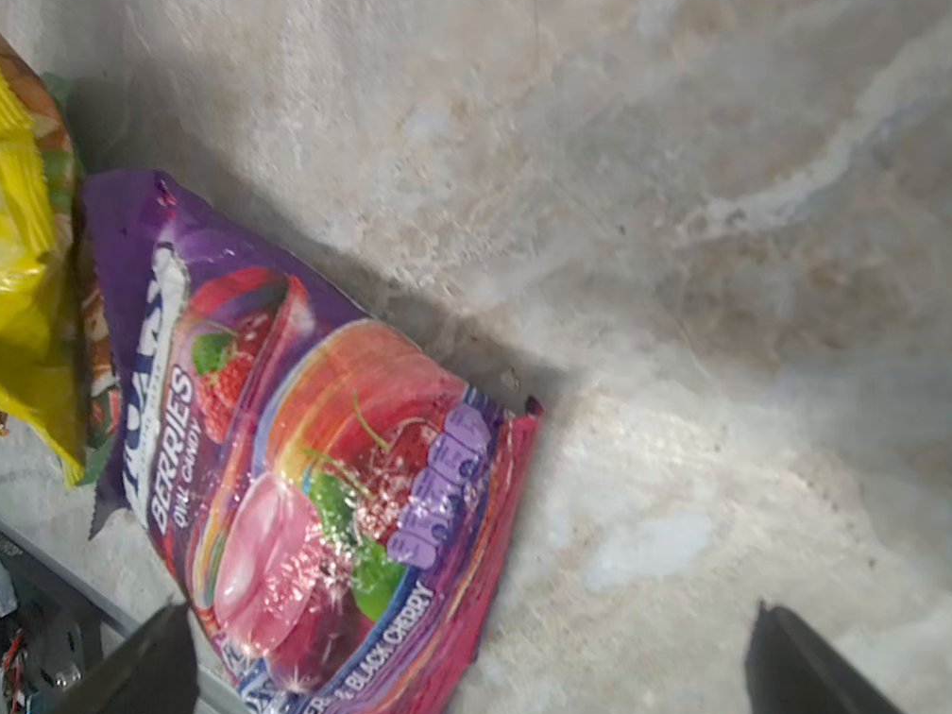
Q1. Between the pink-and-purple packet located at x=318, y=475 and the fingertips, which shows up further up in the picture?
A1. In the picture, the pink-and-purple packet located at x=318, y=475 appears further up.

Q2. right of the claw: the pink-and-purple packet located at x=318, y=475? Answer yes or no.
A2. no

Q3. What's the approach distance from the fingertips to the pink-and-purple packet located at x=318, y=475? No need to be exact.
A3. Something like 6 centimeters.

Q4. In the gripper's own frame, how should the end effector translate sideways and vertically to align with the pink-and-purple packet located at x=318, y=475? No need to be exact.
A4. Move the gripper 4 centimeters to the left and 2 centimeters down.

